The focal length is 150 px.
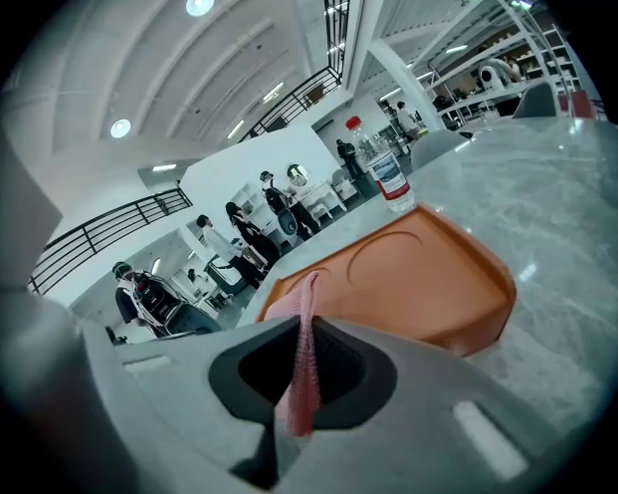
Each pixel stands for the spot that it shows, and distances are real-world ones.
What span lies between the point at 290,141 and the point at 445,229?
3.629 meters

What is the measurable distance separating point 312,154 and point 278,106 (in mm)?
2608

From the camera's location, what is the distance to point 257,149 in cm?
297.4

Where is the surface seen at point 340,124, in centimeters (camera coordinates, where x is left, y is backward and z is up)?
(-99.1, -382.4, 377.5)

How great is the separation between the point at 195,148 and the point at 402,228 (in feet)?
22.736

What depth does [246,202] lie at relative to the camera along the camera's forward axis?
347.5 cm

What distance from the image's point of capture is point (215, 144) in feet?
14.506

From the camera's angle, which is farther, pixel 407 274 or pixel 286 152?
pixel 286 152

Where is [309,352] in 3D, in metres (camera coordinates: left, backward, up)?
(-0.001, -0.093, -0.073)

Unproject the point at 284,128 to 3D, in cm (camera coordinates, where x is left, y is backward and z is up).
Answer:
(55.0, -276.8, 259.4)

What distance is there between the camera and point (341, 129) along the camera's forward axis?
3889 millimetres

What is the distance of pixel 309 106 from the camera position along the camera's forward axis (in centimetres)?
336.2

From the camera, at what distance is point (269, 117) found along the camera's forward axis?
12.183 ft

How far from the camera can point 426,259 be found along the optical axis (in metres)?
0.106

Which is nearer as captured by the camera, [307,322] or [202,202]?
[307,322]

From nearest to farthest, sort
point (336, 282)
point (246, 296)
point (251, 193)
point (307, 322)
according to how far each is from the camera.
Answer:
point (307, 322) → point (336, 282) → point (246, 296) → point (251, 193)

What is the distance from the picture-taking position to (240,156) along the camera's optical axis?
10.020ft

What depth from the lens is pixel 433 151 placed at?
430mm

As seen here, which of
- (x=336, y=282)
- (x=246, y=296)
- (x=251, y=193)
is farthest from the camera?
(x=251, y=193)

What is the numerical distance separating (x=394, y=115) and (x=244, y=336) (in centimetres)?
608.2

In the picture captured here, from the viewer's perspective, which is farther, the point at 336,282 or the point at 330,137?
the point at 330,137

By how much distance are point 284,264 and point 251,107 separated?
6.156 m

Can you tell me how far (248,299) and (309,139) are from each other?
3.543 m
